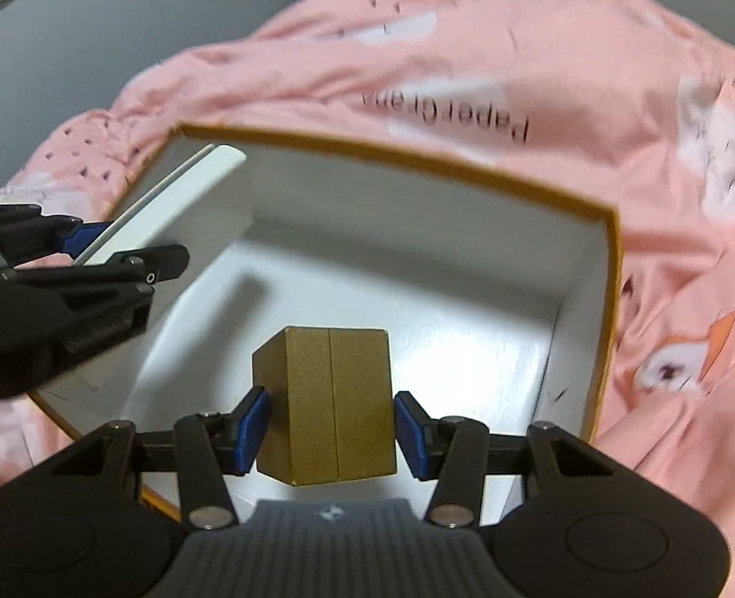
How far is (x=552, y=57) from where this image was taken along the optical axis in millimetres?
310

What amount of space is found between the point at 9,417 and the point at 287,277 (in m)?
0.267

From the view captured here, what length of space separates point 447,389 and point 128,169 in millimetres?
452

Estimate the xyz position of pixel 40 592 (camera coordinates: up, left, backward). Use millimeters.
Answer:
(-38, 41, -29)

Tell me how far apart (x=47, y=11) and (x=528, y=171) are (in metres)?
1.394

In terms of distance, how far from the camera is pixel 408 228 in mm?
265

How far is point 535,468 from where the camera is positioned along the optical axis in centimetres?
7.3

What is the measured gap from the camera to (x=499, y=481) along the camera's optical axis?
0.217 meters

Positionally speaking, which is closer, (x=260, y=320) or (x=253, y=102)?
(x=260, y=320)

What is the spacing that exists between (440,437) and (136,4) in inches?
63.09

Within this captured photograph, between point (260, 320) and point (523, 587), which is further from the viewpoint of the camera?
point (260, 320)

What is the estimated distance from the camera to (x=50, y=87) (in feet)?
2.822

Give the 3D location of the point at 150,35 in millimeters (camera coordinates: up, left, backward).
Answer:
(961, 761, -1102)

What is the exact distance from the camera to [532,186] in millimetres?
193

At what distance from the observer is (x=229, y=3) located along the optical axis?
1328mm

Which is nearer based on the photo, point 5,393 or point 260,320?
point 5,393

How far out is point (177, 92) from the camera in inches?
18.21

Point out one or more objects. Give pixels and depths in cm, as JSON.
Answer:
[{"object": "gold box", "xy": [328, 403], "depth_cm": 12.8}, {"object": "open orange box", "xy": [608, 283], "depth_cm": 17.2}]
